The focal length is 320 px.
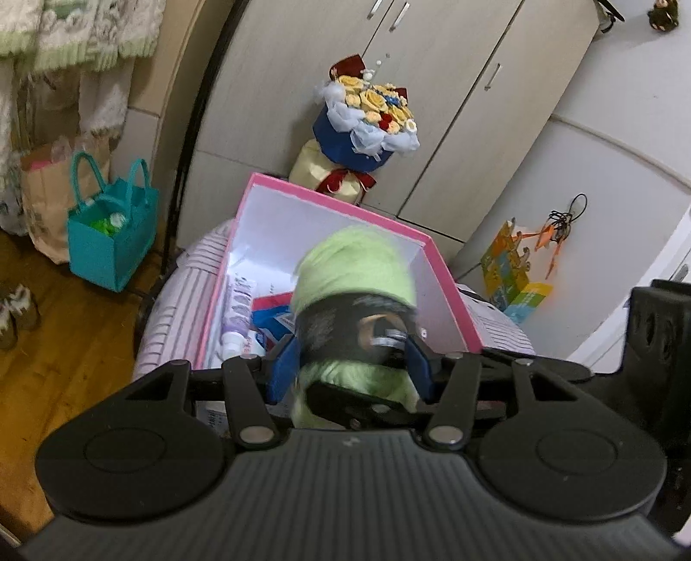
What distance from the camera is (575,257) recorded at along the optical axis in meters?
0.772

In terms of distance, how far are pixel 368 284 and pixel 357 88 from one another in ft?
2.038

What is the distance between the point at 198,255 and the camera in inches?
13.05

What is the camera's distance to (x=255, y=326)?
28.8 centimetres

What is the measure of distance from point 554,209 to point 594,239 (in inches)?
8.30

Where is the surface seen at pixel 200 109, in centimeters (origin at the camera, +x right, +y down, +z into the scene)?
(-32.8, -34.7, 59.7)

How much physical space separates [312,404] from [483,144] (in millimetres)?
1090

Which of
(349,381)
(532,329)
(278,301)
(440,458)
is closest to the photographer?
(440,458)

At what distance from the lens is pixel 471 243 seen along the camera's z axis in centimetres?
125.9

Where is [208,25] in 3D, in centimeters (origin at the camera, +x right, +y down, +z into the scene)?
(-45.9, -79.2, 75.9)

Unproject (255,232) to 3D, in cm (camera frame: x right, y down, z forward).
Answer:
(-9.9, -3.6, 33.1)

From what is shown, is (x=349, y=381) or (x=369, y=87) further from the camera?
(x=369, y=87)

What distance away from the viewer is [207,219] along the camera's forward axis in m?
1.012

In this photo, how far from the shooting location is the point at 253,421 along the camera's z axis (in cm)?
6.5

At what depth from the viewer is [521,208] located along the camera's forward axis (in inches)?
41.23

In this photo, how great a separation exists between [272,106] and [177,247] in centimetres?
61.7

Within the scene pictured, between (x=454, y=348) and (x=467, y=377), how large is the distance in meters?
0.202

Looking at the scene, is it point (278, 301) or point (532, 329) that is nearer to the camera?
point (278, 301)

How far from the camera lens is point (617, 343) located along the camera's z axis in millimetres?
675

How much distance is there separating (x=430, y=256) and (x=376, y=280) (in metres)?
0.205

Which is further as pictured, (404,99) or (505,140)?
(505,140)

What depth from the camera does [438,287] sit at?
1.058 feet

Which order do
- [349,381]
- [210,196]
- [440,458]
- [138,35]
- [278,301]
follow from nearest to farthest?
1. [440,458]
2. [349,381]
3. [278,301]
4. [138,35]
5. [210,196]
